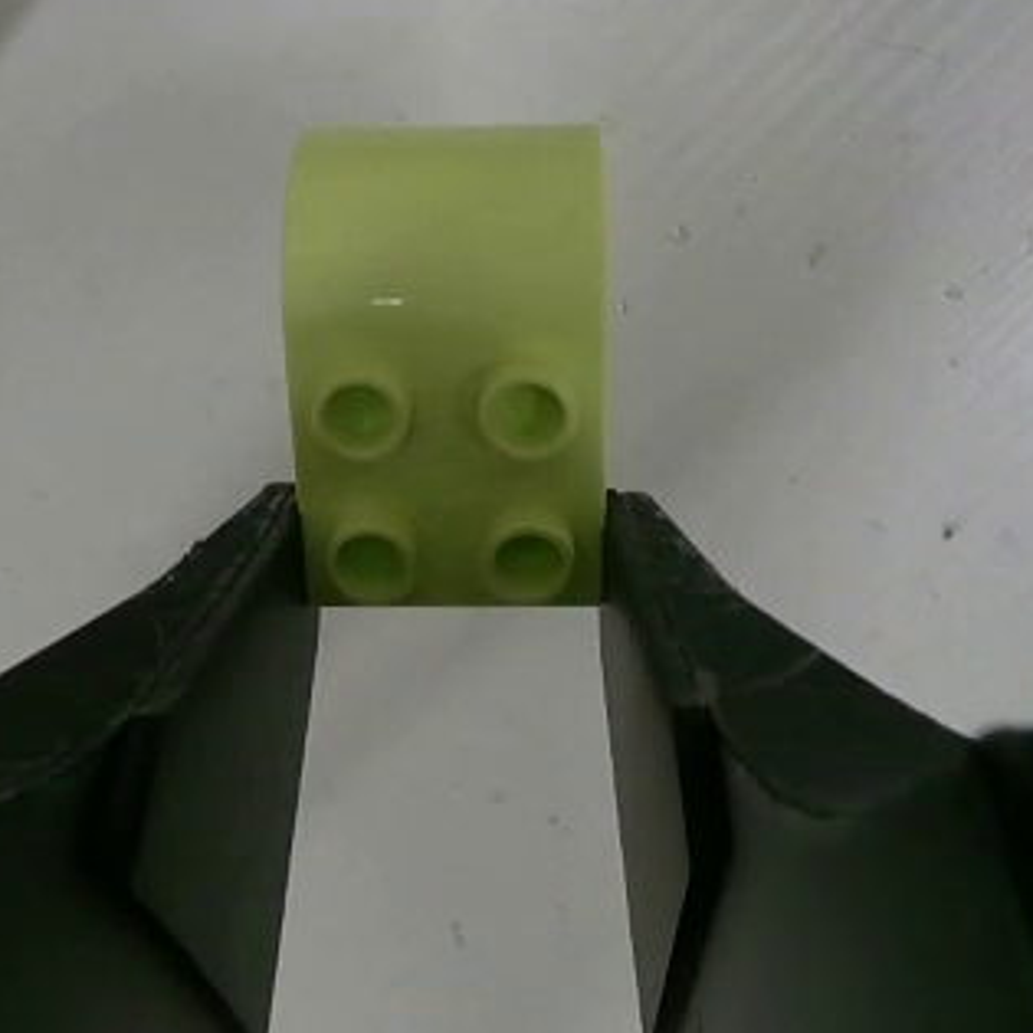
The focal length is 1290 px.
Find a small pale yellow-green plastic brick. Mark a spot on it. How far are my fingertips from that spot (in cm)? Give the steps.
Where the fingertips would meet: pixel (453, 515), depth ~ 14.9 cm
Small pale yellow-green plastic brick: pixel (441, 244), depth ~ 12.7 cm
Ahead = object depth - fingertip depth = 12.7 - 14.9 = -2.2 cm
Right of the fingertips ~ 0.0 cm
Down from the fingertips ~ -2.9 cm
Straight-line distance = sqrt(ahead**2 + right**2 + down**2) = sqrt((-2.2)**2 + 0.0**2 + (-2.9)**2) = 3.6 cm
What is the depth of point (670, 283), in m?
0.190
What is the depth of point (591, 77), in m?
0.183
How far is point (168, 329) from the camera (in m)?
0.198
